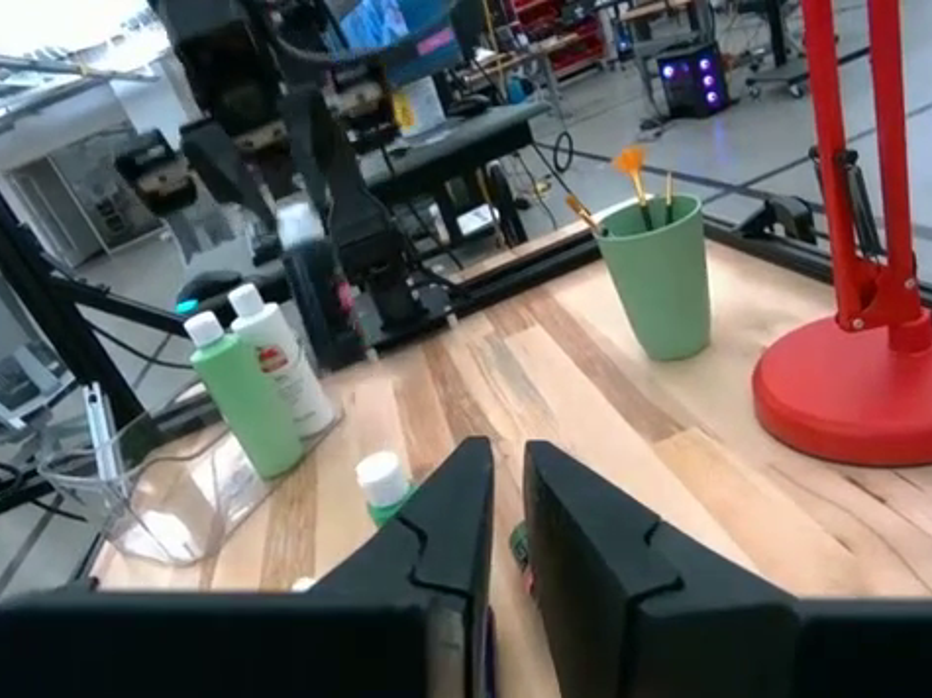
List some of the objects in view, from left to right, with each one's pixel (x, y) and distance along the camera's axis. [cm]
- clear plastic container: [171, 502]; 65.1 cm
- green paint bottle: [248, 400]; 58.7 cm
- white paint bottle: [259, 324]; 60.0 cm
- green paint bottle: [383, 481]; 37.7 cm
- green cup: [660, 279]; 50.3 cm

